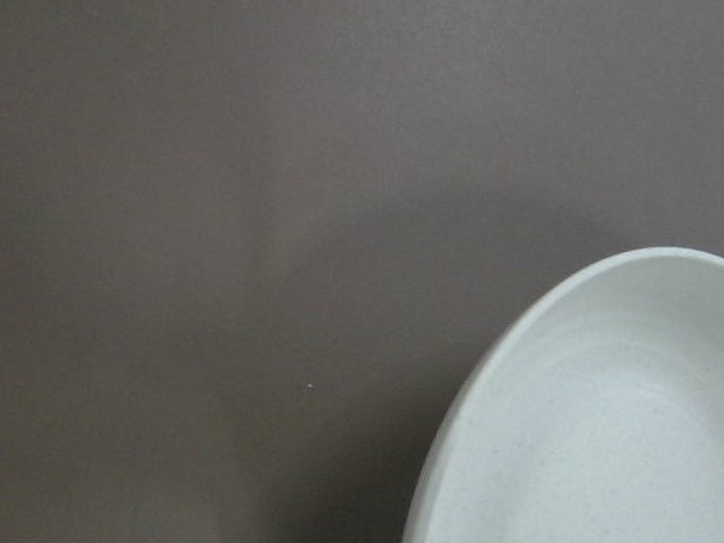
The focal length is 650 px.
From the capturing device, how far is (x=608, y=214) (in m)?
0.214

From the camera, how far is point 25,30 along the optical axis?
0.172 metres

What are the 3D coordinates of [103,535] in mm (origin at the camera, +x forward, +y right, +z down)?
(161, -65, 66)

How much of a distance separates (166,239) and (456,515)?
0.347ft

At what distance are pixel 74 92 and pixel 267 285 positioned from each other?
0.238 ft

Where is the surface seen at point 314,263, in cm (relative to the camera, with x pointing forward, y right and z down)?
(18.5, -1.4, -0.2)

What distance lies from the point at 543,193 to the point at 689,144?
61 mm

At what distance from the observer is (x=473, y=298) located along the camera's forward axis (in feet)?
0.646

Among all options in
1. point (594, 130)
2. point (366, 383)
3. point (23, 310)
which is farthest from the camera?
point (594, 130)

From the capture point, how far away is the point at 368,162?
0.193 metres

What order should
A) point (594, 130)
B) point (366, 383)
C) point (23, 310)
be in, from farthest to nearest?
point (594, 130) > point (366, 383) > point (23, 310)

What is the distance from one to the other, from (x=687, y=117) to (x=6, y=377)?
0.226 meters

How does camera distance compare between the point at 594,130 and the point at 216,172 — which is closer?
the point at 216,172

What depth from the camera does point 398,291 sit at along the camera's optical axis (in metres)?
0.190

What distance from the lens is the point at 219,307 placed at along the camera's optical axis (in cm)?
17.6

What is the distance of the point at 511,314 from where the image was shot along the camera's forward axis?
201mm

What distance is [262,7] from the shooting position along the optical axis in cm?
19.0

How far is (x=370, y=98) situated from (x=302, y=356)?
0.261 ft

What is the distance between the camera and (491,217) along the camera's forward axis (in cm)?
20.2

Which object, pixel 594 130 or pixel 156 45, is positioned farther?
pixel 594 130

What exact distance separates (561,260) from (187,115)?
0.122 meters

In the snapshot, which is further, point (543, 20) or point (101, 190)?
point (543, 20)

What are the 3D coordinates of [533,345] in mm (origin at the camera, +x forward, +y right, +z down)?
(180, 47, 20)
